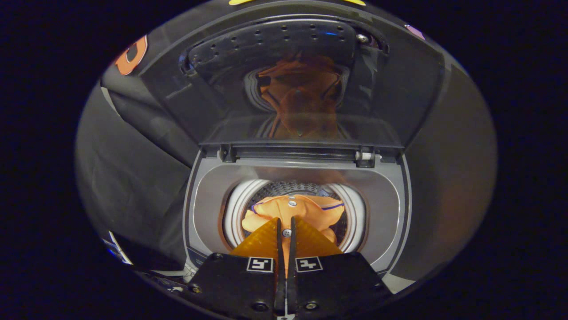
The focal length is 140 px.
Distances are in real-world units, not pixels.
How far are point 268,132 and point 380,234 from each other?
0.767 ft

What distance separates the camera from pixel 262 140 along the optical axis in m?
0.203

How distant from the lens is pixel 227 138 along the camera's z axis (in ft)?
0.691

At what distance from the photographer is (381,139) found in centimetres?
15.7

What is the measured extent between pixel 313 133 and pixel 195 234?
284 millimetres

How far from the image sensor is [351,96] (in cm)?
11.7

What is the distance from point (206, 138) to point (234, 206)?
15.9 cm

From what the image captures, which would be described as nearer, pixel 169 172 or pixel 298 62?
pixel 298 62

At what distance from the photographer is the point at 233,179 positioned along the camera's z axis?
0.910 ft

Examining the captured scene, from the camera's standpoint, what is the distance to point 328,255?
67 millimetres

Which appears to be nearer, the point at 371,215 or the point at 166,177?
the point at 371,215

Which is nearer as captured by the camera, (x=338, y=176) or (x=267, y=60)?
(x=267, y=60)

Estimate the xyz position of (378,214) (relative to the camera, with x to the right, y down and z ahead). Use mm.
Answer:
(136, 92, 169)

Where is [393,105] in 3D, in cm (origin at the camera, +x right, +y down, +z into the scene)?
(11.2, -6.9, 10.9)

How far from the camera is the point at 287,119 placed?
6.34 inches

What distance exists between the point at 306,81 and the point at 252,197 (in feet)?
0.788

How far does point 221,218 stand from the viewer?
247 mm

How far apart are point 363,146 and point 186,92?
0.830ft

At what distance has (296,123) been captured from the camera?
16.4 cm

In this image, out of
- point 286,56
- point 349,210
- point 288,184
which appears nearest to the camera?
point 286,56

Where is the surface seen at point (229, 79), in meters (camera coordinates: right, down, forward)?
(-0.060, -0.096, 0.113)

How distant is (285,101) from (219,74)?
3.16 inches

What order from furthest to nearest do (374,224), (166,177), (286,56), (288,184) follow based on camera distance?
(166,177)
(288,184)
(374,224)
(286,56)
